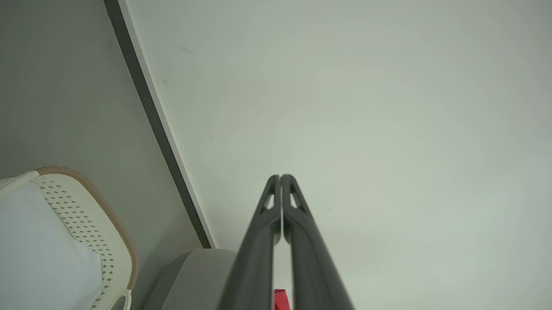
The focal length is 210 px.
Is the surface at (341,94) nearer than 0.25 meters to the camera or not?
no

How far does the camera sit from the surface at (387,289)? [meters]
~1.073 meters

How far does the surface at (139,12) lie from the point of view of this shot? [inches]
~21.4 inches

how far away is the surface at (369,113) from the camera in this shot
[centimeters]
~63.8 centimeters

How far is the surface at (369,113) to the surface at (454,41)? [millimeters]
~270 millimeters

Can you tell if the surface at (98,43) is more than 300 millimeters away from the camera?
yes

